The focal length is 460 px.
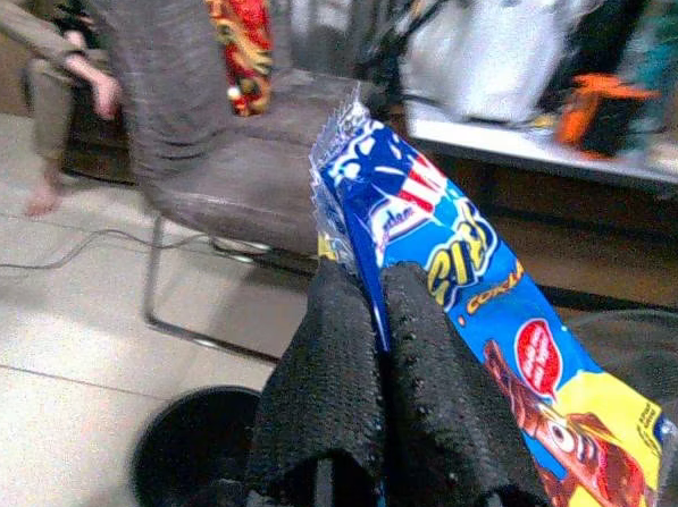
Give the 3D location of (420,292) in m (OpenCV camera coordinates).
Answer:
(0.014, 0.007, 0.081)

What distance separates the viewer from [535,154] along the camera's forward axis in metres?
0.584

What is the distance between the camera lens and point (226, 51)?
1329 mm

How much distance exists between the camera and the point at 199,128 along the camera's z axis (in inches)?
43.98

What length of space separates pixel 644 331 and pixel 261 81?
121.3 centimetres

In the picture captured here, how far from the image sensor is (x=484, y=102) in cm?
64.6

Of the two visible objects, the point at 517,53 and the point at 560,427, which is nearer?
the point at 560,427

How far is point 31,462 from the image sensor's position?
0.923 meters

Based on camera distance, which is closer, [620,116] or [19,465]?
[620,116]

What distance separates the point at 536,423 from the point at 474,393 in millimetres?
81

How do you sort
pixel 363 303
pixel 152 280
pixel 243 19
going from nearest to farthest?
pixel 363 303
pixel 152 280
pixel 243 19

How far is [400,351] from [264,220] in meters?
0.907

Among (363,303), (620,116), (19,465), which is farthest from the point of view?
(19,465)

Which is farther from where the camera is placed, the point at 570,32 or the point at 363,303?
the point at 570,32

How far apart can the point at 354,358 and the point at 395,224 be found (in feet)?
0.180

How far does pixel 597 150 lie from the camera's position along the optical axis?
59.6 cm

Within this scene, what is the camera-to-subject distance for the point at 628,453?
0.138 m

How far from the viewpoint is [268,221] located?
954 mm

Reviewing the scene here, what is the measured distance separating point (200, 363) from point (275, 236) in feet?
1.448

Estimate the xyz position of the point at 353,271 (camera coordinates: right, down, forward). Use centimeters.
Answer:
(0.3, 0.4, 9.5)

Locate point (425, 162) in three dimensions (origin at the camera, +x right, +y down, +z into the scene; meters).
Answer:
(0.023, -0.025, 0.125)

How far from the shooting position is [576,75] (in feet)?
2.141

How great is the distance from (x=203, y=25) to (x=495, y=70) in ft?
2.656
